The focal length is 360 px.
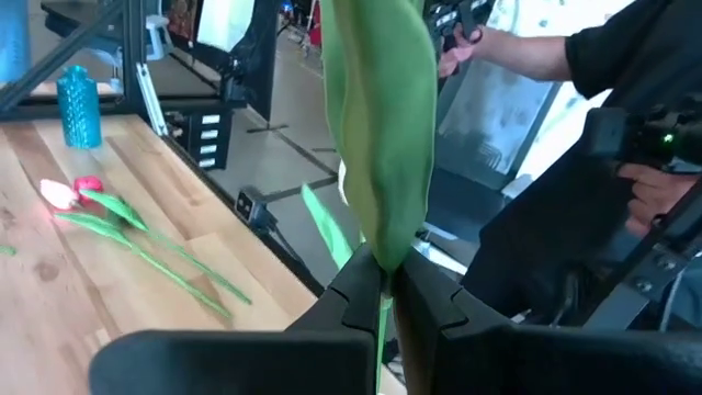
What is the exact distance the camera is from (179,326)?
0.403 metres

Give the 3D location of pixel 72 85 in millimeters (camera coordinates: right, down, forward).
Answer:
(-459, -189, 576)

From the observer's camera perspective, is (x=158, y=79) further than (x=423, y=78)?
Yes

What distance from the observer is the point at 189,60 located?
3.546 m

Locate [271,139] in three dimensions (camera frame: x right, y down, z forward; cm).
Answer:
(-63.4, -47.1, 276.1)

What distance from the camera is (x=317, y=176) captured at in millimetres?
2491

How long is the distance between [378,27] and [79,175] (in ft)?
2.186

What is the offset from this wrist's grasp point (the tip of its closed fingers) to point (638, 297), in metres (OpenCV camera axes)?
(0.174, 0.044, 0.117)

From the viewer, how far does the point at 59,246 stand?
44.5cm

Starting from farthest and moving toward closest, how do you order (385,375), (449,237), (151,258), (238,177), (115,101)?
1. (238,177)
2. (449,237)
3. (115,101)
4. (151,258)
5. (385,375)

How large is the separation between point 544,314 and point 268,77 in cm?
262.3

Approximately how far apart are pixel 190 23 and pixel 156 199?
10.366ft

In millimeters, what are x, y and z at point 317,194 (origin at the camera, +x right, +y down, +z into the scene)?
(-228, -37, 2282)

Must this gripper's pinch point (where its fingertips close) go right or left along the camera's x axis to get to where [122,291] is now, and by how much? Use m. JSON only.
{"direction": "left", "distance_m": 0.285}

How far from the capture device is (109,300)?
405 millimetres

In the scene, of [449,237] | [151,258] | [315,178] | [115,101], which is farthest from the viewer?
[315,178]

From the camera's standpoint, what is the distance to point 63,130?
615mm

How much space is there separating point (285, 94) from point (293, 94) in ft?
0.313

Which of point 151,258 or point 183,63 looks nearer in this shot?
point 151,258

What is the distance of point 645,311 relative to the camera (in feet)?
0.754

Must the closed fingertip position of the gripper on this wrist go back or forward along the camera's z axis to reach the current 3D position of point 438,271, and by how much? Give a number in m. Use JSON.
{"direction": "back", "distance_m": 0.026}

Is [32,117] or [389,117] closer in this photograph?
[389,117]

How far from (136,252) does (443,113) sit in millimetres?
1608

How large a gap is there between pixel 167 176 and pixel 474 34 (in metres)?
0.634

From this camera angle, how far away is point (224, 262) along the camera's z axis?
50.1 centimetres

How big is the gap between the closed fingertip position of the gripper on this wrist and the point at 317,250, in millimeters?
1752

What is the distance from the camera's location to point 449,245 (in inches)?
73.22
